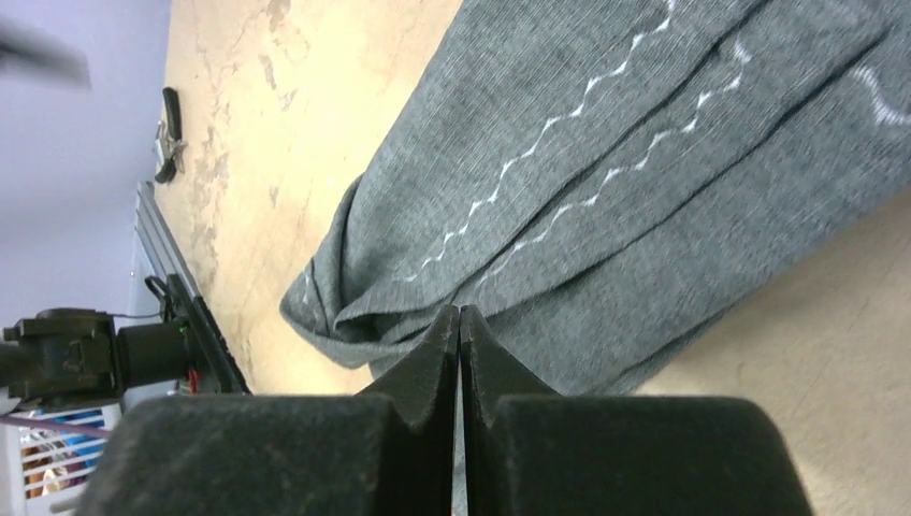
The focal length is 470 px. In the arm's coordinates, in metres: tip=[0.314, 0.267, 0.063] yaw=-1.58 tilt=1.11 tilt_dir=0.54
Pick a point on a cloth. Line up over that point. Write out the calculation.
Cloth: at (637, 145)
Going straight down, the gripper lands at: (524, 305)
Error right in the picture ≈ 0.039 m
Error up in the picture ≈ 0.054 m
Picture right, in the arm's axes = (cos(yaw), sin(yaw)) = (cos(-1.58), sin(-1.58)) = (-0.009, -1.000)
Picture up, in the arm's axes = (-sin(yaw), cos(yaw)) = (1.000, -0.009)
Move = error right × picture right + error up × picture up = 0.039 × (-0.009, -1.000) + 0.054 × (1.000, -0.009) = (0.054, -0.039) m
Goal = tip + move = (0.314, 0.267) + (0.054, -0.039) = (0.368, 0.228) m
Distance to move = √(0.054² + (-0.039)²) = 0.067 m
Lined up before moving (within 0.02 m)? 0.067 ≥ 0.02, so no
